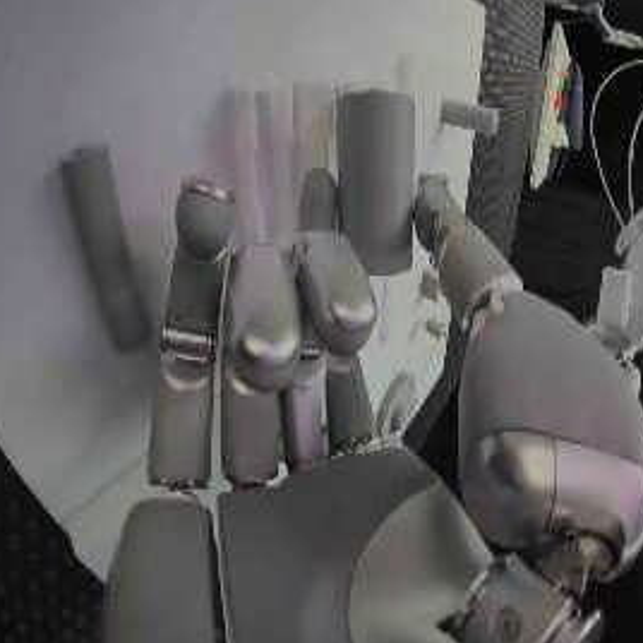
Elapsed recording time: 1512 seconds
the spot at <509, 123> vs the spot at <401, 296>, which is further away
The spot at <509, 123>.
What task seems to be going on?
Grasping a grey cylinder
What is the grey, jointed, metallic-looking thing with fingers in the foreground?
A robotic hand
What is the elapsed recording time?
The elapsed recording time is 1512 seconds.
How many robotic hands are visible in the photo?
There is one robotic hand.
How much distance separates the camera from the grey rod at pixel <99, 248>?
Around 8.4 centimeters.
